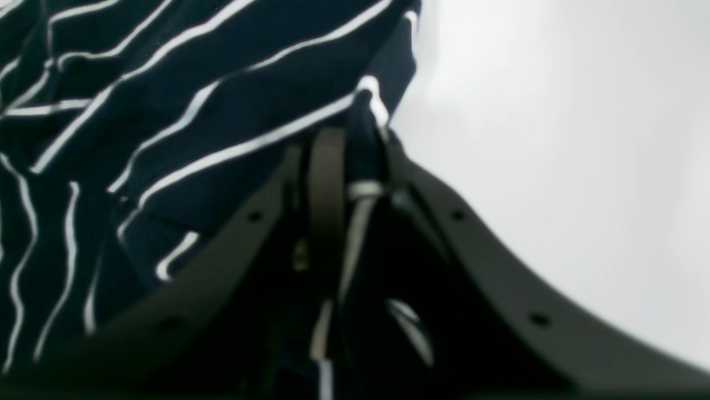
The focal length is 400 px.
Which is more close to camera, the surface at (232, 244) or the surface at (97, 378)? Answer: The surface at (97, 378) is closest.
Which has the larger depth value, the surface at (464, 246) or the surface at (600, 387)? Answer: The surface at (464, 246) lies farther out.
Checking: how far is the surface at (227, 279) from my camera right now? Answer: Somewhere near 2.6 inches.
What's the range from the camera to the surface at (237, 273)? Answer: It's roughly 2.7 inches from the lens.
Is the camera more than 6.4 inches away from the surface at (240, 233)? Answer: no
